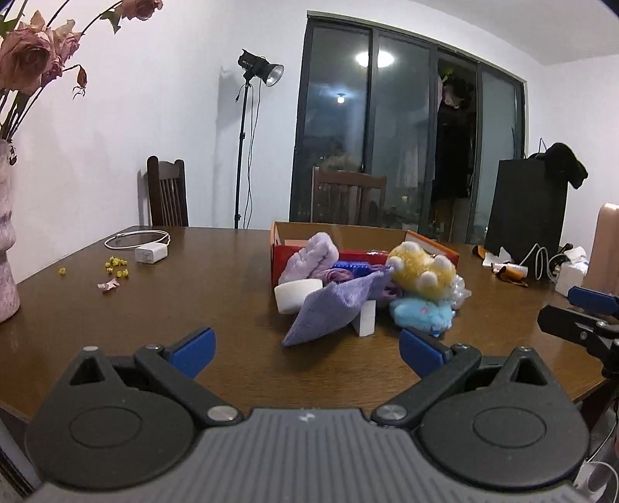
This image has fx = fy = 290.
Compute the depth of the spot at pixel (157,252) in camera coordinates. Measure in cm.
50.0 centimeters.
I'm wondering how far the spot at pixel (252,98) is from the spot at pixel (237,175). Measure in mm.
Estimated: 612 millimeters.
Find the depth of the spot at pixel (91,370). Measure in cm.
I'd estimate 7.0 centimeters.
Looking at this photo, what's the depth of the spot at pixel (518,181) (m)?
Maybe 0.657 meters.
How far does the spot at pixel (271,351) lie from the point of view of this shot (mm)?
Estimated at 283 millimeters.
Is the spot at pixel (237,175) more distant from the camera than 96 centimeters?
yes
